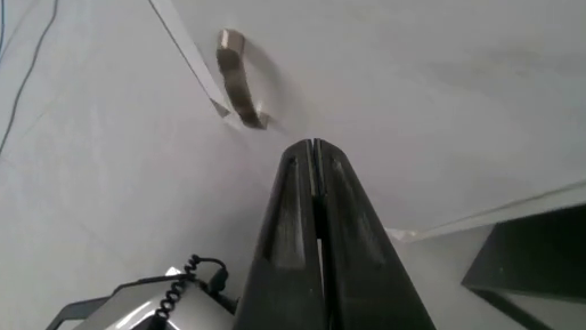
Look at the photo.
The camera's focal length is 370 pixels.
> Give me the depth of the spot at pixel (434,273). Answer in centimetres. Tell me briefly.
Depth: 84 cm.
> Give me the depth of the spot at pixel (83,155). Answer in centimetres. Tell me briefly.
Depth: 102 cm.
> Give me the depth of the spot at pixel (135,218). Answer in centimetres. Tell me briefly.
Depth: 98 cm.
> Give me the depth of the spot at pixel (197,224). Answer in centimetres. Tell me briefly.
Depth: 95 cm.
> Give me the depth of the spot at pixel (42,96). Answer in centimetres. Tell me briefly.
Depth: 106 cm.
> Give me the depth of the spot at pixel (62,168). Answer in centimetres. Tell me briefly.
Depth: 103 cm.
